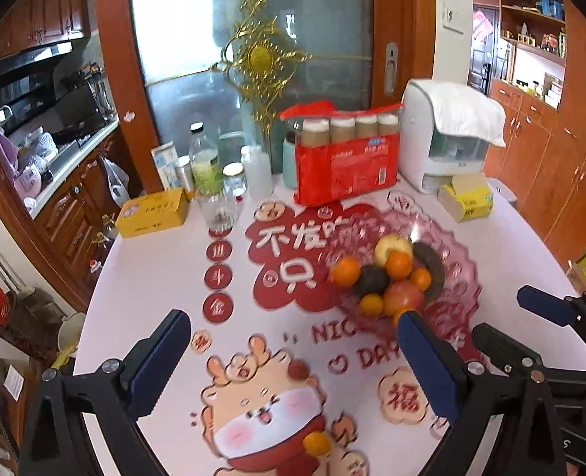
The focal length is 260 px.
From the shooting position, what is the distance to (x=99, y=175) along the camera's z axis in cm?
135.0

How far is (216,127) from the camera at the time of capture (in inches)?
24.71

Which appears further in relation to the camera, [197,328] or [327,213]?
[327,213]

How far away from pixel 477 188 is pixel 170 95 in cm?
83.2

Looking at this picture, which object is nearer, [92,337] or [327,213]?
[92,337]

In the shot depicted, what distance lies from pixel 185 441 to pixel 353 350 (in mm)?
287

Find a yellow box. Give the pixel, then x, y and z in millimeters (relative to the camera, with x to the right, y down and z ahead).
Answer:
[153,213], at (-331, -59, 540)

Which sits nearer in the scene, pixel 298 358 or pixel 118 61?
pixel 298 358

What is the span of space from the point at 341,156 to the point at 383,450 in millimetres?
541

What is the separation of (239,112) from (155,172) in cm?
28.9

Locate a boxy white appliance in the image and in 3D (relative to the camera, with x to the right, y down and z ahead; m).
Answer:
(443,143), at (0.367, -0.232, 0.512)

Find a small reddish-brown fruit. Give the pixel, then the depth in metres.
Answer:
(298, 370), 0.330 metres

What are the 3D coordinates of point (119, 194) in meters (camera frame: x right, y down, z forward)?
(-1.187, -0.307, 1.441)

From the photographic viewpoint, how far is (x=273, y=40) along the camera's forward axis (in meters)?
0.482

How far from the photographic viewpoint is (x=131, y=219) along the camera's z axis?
1.745 ft

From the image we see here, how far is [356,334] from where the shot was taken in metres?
0.367

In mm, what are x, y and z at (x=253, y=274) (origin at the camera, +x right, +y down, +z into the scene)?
(-73, 67, 463)

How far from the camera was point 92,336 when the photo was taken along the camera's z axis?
0.357 m

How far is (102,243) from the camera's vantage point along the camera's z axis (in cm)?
129.8

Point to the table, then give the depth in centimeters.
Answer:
[159, 267], 48.1 centimeters

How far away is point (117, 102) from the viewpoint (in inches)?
18.54
